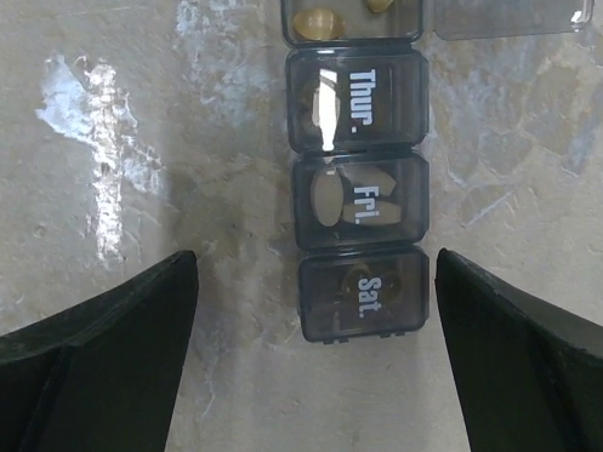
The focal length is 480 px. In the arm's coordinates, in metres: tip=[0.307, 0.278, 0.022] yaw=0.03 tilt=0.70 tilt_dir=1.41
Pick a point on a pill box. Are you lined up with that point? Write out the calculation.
Pill box: pixel (359, 209)
Where the gripper would land if lowered vertically: (315, 260)
Error right in the picture ≈ 0.012 m
Error up in the picture ≈ 0.019 m
Picture right, in the arm's axes = (cos(yaw), sin(yaw)) = (cos(0.03), sin(0.03)) = (1.000, 0.030)
Picture up, in the arm's axes = (-sin(yaw), cos(yaw)) = (-0.030, 1.000)
Move = error right × picture right + error up × picture up = 0.012 × (1.000, 0.030) + 0.019 × (-0.030, 1.000) = (0.011, 0.019) m
New position = tip + move = (0.307, 0.278) + (0.011, 0.019) = (0.318, 0.297) m
Length of the move = √(0.011² + 0.019²) = 0.022 m
Lined up (within 0.02 m)? 0.022 ≥ 0.02, so no
